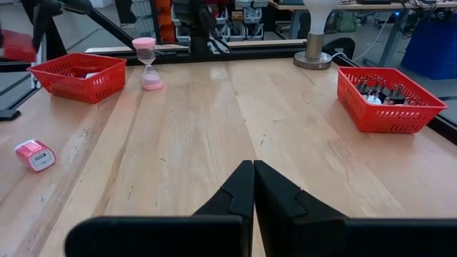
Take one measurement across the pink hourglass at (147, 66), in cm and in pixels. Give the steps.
True size ≈ 10.2 cm
Opposite edges: (143, 38), (152, 89)
Apparent size = sqrt((152 - 143)^2 + (89 - 38)^2) = 52 px
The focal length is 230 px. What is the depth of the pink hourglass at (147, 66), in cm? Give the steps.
Depth = focal length * true size / apparent size = 230 * 10.2 / 52 = 45.1 cm
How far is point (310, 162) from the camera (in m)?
0.317
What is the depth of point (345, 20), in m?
3.468
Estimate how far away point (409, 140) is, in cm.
35.5
